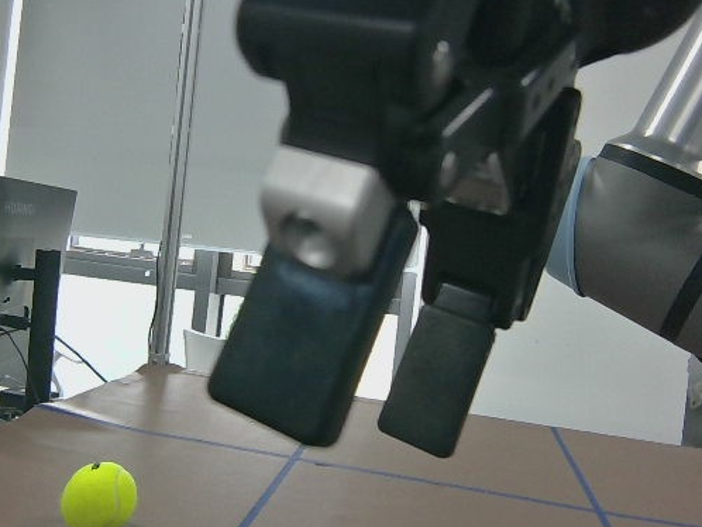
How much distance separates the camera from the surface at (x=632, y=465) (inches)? 41.6
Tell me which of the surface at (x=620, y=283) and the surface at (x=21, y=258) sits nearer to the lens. surface at (x=620, y=283)
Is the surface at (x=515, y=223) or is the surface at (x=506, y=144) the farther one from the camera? surface at (x=515, y=223)
